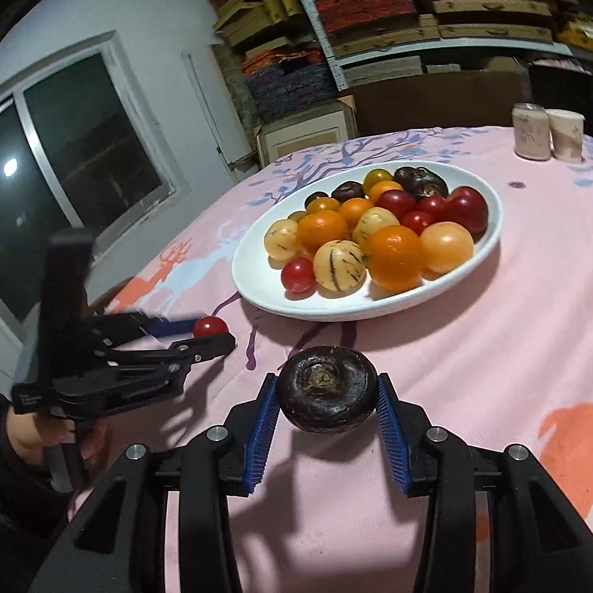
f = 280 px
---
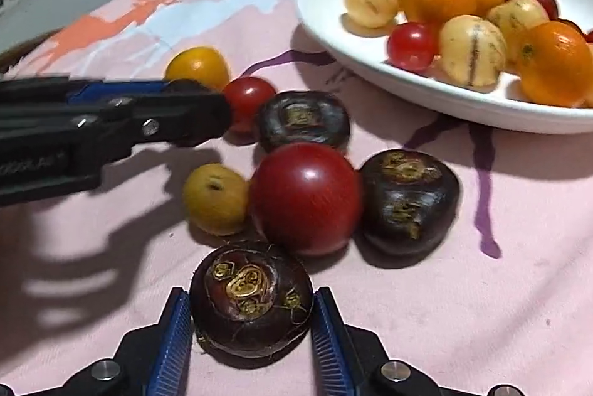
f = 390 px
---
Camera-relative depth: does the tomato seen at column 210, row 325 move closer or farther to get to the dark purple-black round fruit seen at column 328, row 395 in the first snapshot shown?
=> closer
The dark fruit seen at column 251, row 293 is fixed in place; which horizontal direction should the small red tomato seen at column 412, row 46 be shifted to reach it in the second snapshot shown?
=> left
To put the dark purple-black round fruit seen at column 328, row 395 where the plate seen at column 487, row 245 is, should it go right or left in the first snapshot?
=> right
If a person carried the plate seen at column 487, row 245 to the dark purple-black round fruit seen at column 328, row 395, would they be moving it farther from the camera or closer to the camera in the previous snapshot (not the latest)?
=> closer
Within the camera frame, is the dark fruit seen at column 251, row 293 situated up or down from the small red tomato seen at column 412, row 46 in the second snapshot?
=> down
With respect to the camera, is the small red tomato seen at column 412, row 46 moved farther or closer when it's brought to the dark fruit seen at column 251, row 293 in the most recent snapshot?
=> closer
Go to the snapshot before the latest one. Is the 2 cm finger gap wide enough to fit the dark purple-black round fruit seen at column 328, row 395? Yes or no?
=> no
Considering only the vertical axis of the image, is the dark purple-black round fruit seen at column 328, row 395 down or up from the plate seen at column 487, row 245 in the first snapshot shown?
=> down
